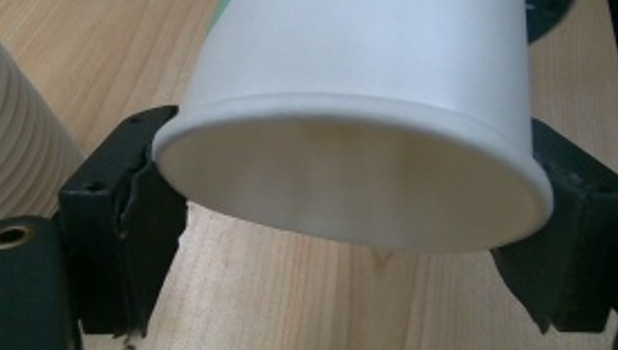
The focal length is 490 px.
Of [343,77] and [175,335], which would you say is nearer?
[343,77]

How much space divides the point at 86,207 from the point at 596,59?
236mm

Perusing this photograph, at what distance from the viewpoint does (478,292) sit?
0.582ft

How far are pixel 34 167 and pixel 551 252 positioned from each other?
5.69 inches

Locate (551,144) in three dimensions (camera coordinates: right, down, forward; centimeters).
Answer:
(4.1, -0.5, 8.3)

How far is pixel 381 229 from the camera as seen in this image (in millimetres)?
93

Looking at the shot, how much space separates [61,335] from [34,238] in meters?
0.020

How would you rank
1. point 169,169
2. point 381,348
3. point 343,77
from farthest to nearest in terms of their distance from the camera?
point 381,348 > point 169,169 > point 343,77

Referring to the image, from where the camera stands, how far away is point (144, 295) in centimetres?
8.4

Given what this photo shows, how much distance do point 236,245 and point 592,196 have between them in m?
0.136

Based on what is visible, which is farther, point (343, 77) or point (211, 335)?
point (211, 335)

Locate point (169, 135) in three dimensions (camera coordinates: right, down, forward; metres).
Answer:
(-0.020, -0.006, 0.068)

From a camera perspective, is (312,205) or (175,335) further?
(175,335)

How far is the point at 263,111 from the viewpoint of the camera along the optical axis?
0.192 ft

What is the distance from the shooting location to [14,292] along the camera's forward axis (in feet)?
0.201

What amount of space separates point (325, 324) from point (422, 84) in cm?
13.0

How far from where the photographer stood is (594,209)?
71 millimetres

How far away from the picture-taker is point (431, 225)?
88 mm

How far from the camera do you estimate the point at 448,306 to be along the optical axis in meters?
0.175

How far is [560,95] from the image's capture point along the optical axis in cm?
21.9

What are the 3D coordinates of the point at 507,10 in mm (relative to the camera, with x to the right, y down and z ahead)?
(28, -23, 68)

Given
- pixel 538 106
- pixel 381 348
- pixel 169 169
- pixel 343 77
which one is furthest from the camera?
pixel 538 106

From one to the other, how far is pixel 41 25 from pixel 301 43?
23.8 cm
